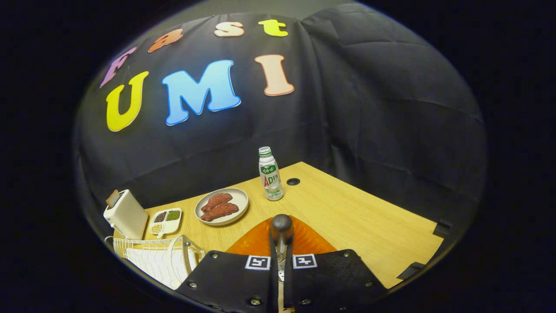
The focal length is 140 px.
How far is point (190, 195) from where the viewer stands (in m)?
0.563

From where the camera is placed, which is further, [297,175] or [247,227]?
[297,175]

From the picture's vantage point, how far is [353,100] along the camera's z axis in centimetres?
61.6

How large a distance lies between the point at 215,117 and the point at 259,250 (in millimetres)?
616

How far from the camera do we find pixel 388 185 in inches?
22.28

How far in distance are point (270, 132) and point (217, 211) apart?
1.569 feet

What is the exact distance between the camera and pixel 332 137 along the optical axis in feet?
2.787

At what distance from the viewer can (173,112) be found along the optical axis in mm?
445

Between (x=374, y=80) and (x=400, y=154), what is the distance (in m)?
0.416

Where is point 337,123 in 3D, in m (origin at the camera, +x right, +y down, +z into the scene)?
(0.326, -0.261, 0.771)

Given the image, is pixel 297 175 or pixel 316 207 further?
pixel 297 175

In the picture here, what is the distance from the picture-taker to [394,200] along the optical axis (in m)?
0.543

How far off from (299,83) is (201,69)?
52.8 centimetres

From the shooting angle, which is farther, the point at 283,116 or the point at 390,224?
the point at 283,116

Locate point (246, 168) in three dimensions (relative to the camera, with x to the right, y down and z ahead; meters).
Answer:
(-0.172, 0.035, 0.672)

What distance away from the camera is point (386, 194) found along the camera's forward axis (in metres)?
0.591

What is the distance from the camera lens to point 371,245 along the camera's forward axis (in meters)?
0.201
